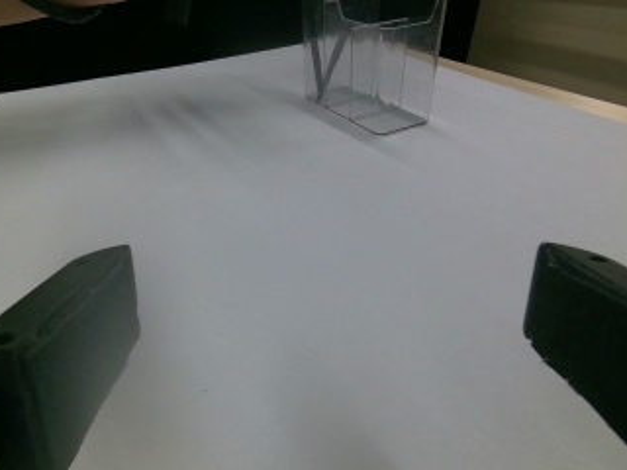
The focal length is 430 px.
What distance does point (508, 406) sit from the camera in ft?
0.529

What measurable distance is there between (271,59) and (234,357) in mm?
486

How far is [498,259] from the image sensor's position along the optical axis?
0.231m

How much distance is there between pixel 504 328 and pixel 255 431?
0.116 m

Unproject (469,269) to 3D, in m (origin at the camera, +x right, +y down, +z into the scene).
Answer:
(0.080, 0.018, 0.225)

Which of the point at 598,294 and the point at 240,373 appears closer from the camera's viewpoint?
the point at 598,294

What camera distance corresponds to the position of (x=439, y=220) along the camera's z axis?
0.857 ft

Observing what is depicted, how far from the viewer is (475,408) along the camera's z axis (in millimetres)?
161

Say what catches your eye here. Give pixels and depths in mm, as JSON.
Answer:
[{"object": "organizer", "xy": [373, 59], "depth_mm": 332}]

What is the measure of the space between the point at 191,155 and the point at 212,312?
0.586 ft

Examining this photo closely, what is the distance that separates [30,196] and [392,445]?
29.3 cm

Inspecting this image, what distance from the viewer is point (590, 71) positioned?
1.293 meters

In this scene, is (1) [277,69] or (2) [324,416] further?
(1) [277,69]

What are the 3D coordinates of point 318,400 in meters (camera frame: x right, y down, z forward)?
(0.002, 0.064, 0.164)

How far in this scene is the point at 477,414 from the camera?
159 millimetres

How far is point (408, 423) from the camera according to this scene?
156 mm

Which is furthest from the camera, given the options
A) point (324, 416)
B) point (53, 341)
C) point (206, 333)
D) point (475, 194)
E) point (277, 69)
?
point (277, 69)

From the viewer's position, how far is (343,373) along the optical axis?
174 mm
